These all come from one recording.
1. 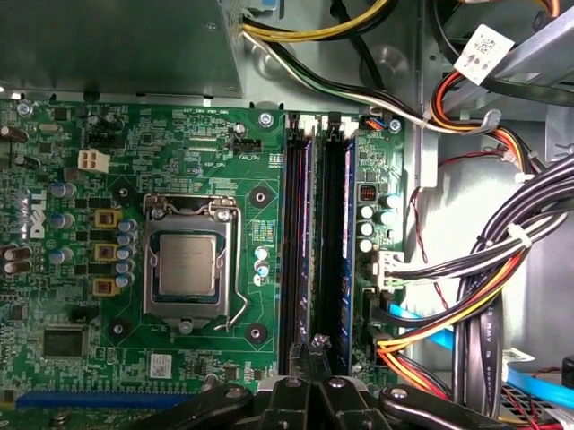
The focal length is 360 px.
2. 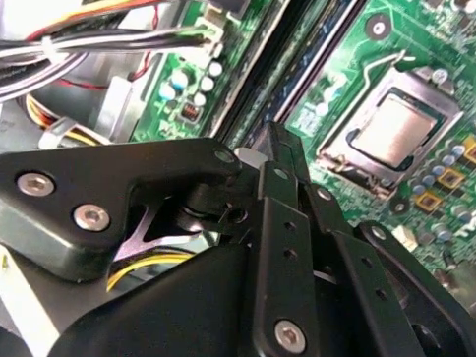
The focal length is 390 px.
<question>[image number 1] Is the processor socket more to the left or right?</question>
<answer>left</answer>
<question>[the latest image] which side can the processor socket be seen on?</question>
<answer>right</answer>
